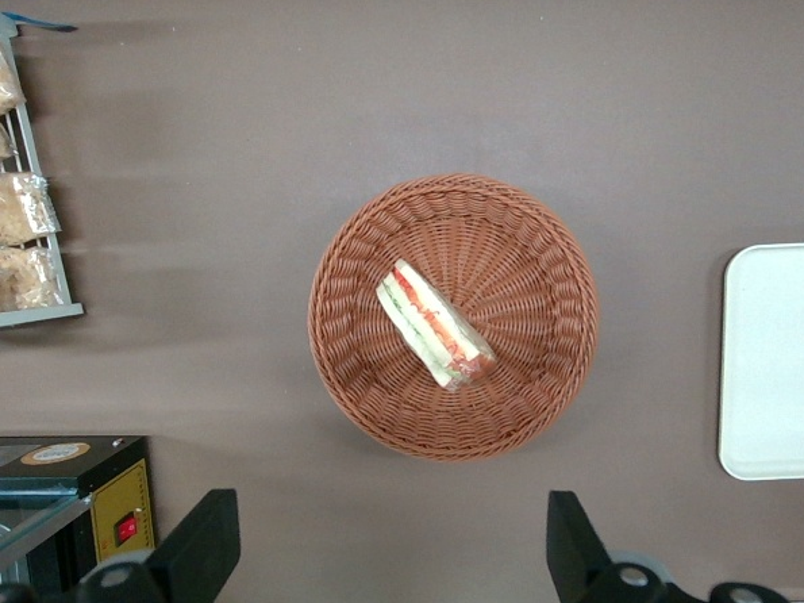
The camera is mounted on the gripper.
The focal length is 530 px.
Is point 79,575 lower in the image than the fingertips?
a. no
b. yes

b.

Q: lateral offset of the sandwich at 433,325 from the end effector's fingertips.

1.1 cm to the right

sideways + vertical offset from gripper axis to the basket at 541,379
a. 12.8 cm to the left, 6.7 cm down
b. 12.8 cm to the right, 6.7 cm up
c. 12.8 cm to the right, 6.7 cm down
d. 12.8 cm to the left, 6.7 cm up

c.

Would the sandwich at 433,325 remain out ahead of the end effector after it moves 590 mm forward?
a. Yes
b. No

b.

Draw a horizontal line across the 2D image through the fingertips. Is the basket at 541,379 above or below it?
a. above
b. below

a.

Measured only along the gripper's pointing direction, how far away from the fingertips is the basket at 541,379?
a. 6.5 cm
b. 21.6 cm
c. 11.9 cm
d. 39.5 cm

d.

